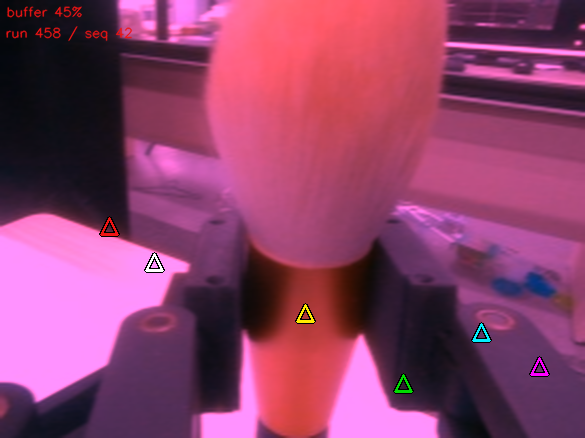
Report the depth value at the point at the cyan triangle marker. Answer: 6.9 cm
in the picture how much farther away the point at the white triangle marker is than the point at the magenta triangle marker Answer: 44.4 cm
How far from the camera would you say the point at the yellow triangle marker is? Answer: 8.7 cm
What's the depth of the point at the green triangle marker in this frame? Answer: 7.8 cm
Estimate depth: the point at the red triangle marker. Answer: 144.3 cm
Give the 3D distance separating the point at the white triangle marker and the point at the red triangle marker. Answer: 103.3 cm
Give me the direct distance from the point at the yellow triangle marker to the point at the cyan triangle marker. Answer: 3.1 cm
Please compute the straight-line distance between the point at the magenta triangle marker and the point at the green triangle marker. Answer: 2.3 cm
